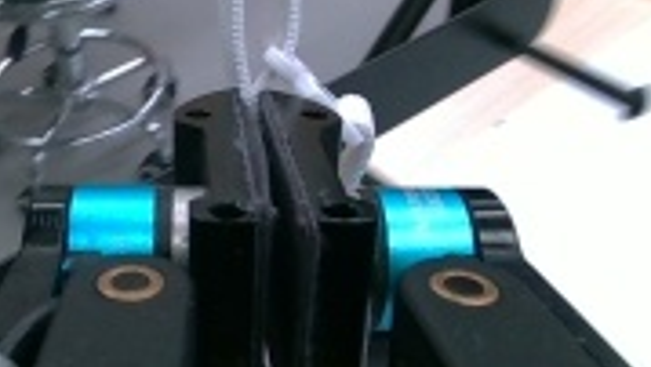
Query: What's the distance to the spot at pixel <96, 99> from the camera position?
Result: 1.407 meters
Query: If you measured from the camera, would the spot at pixel <103, 45> or the spot at pixel <183, 16> be closer?
Result: the spot at pixel <103, 45>
Query: In terms of depth, which comes first from the camera: the spot at pixel <510, 303> or the spot at pixel <536, 212>?
Result: the spot at pixel <510, 303>
Query: the depth at the spot at pixel <416, 310>?
Result: 0.073 meters
Query: depth of the spot at pixel <143, 248>
Result: 0.083 meters
